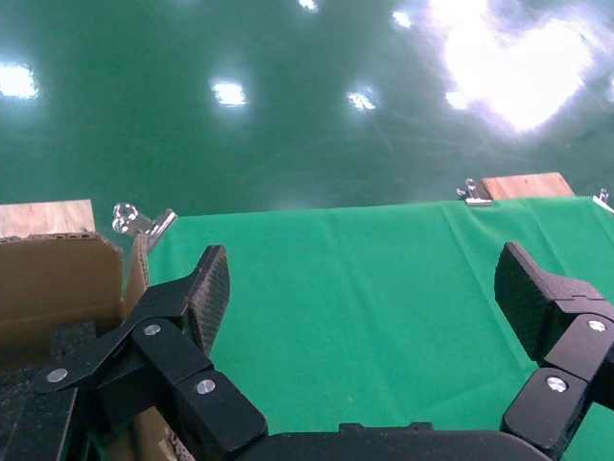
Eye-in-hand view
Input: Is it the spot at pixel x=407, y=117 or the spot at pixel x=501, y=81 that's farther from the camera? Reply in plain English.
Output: The spot at pixel x=501, y=81 is further away.
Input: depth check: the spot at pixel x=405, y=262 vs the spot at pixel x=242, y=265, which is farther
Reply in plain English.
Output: The spot at pixel x=405, y=262 is more distant.
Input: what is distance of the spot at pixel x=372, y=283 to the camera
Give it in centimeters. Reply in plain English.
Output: Roughly 64.5 cm from the viewpoint.
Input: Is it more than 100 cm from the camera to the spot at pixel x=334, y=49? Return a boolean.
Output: true
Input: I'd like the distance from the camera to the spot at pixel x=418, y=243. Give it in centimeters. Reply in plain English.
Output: Estimated at 72.4 cm.
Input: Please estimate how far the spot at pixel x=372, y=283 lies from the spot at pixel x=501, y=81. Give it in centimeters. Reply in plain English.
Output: roughly 242.0 cm
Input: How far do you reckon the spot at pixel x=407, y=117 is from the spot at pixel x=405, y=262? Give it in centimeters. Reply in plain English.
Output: Somewhere around 146.5 cm.
